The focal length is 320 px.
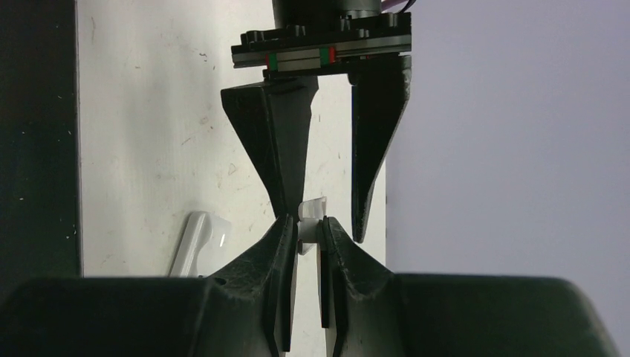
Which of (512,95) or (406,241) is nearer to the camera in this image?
(512,95)

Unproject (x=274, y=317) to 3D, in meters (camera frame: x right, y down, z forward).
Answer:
(-0.009, 0.032, 0.073)

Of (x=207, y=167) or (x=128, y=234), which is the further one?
(x=207, y=167)

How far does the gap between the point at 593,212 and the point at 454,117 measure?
1.127ft

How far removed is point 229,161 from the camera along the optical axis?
1.105 ft

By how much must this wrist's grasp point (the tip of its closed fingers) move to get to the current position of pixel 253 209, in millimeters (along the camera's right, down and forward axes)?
(-65, 18, 221)

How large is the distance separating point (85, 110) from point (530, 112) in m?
0.81

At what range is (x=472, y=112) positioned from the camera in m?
0.77

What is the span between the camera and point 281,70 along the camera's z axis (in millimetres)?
142

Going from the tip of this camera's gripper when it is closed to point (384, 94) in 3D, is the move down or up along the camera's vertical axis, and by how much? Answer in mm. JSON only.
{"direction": "up", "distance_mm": 53}

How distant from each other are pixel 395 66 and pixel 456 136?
73.4 cm

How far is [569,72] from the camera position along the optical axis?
67.3cm

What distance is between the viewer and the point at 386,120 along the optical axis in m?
0.14

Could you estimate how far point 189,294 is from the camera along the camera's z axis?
0.106 ft

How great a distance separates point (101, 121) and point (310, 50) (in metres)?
0.17

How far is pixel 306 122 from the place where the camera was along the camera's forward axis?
0.630ft

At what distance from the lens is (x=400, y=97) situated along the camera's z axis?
13.4 cm

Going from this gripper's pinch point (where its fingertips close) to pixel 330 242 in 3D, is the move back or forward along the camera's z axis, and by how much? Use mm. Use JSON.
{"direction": "back", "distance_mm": 46}

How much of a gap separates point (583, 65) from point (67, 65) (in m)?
0.87

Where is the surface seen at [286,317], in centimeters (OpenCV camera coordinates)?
(-0.9, 4.6, 10.8)

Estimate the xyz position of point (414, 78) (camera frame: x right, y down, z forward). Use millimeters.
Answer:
(266, -260, 842)

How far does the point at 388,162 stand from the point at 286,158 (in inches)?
29.50

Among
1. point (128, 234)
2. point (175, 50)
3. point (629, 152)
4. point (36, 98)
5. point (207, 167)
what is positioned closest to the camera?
point (36, 98)

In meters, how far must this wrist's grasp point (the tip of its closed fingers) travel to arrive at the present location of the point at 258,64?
0.07

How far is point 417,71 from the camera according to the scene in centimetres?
83.6

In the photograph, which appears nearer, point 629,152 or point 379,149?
point 379,149

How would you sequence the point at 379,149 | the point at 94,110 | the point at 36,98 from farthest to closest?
the point at 94,110 > the point at 36,98 > the point at 379,149
